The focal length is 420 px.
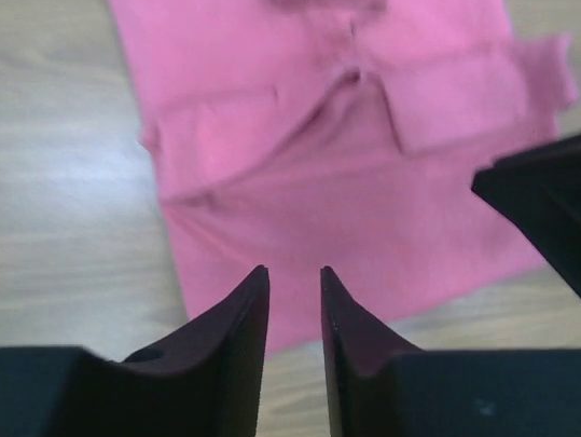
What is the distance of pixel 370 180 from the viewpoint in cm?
24.8

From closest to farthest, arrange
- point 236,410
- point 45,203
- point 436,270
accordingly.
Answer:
1. point 236,410
2. point 45,203
3. point 436,270

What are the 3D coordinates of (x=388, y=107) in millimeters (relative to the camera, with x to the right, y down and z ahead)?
(58, -65, 245)

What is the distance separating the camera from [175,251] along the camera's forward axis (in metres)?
0.24

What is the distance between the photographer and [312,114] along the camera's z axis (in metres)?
0.23

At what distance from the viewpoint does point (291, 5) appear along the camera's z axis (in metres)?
0.24

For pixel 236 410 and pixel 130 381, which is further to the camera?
pixel 236 410

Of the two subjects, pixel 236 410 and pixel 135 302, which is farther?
pixel 135 302

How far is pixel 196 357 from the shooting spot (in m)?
0.07

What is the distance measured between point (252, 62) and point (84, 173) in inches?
4.28

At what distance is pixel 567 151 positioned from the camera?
143 millimetres

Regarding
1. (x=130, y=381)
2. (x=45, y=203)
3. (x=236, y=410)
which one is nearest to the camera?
(x=130, y=381)

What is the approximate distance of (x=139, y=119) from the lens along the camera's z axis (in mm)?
233

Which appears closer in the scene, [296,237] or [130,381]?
[130,381]

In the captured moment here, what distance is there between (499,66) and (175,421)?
282mm

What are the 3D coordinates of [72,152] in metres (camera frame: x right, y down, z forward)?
(-0.115, -0.035, 0.228)

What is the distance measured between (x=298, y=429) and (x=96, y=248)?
162 mm

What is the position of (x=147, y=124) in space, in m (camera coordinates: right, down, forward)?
(-0.077, -0.050, 0.231)

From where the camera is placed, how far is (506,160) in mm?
170

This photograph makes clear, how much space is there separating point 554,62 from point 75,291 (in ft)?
1.05

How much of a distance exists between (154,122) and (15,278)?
111 mm

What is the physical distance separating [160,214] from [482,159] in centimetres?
20.0

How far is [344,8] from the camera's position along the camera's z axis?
0.784 feet
